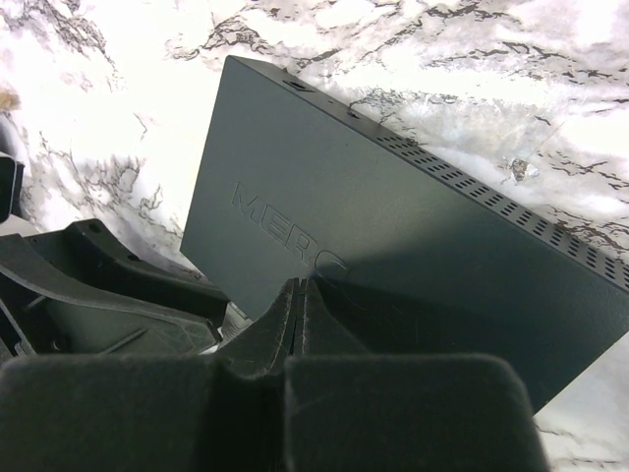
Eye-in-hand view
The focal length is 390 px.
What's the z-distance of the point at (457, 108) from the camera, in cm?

12.9cm

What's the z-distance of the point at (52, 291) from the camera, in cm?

18.1cm

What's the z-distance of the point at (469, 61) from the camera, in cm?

12.4cm

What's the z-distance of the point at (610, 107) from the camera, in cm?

10.6cm

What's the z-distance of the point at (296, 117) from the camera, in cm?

13.7cm

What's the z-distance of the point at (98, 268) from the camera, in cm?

22.9cm

